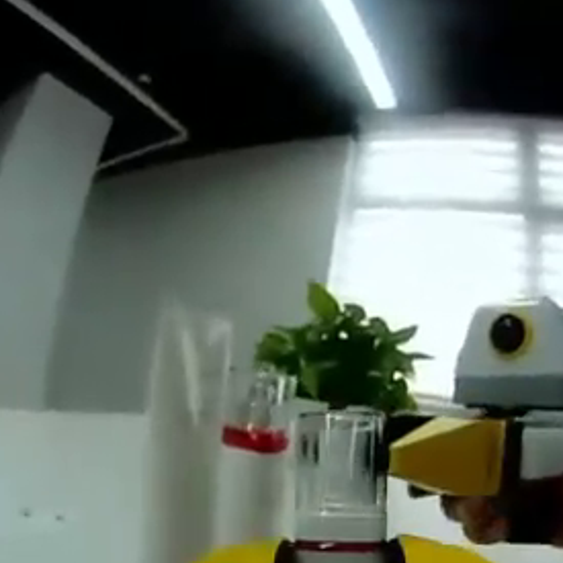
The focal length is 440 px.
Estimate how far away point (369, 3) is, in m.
1.807
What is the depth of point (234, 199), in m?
2.939
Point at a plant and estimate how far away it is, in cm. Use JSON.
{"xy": [344, 357], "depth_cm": 88.1}
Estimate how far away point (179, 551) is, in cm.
16.3
